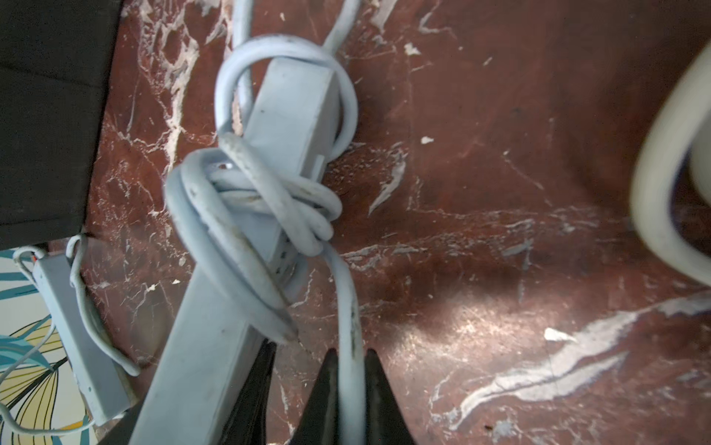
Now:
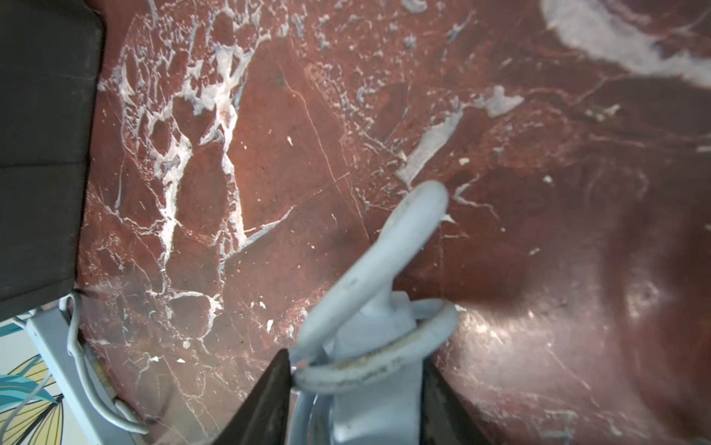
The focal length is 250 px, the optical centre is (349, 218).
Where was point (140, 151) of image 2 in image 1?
[153, 66]
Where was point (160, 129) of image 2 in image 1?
[172, 39]
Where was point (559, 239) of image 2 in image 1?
[507, 42]
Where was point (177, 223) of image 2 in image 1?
[181, 130]
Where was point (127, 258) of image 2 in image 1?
[134, 182]
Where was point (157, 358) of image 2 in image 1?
[153, 286]
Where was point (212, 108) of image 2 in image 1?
[218, 5]
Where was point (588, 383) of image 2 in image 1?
[541, 183]
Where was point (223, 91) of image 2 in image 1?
out of view
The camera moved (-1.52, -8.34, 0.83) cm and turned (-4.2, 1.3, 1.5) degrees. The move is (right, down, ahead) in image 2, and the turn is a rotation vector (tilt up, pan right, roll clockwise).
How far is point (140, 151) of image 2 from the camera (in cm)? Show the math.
Match in image 1: (153, 66)
Lens distortion: small, but non-square pixels can throw off triangulation
Depth by eye ≈ 19.1 cm
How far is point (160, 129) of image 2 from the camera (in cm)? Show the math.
Match in image 1: (172, 39)
Lens distortion: small, but non-square pixels can throw off triangulation
Depth by eye ≈ 17.4 cm
